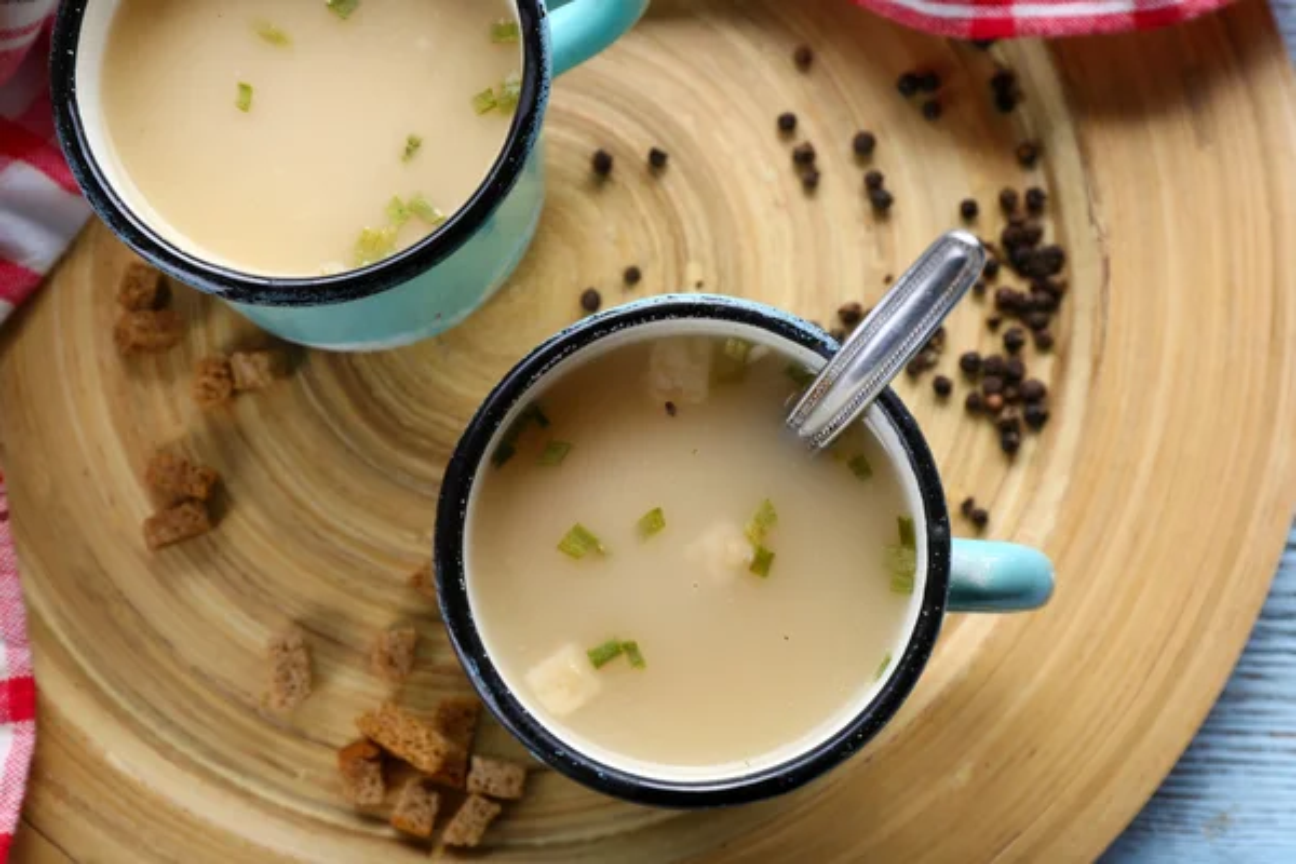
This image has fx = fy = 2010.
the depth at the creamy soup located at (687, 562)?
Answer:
About 352 millimeters.
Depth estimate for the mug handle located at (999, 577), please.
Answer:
About 342 millimeters.
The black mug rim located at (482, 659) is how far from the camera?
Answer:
About 343 millimeters.
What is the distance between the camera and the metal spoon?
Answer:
About 309 millimeters.
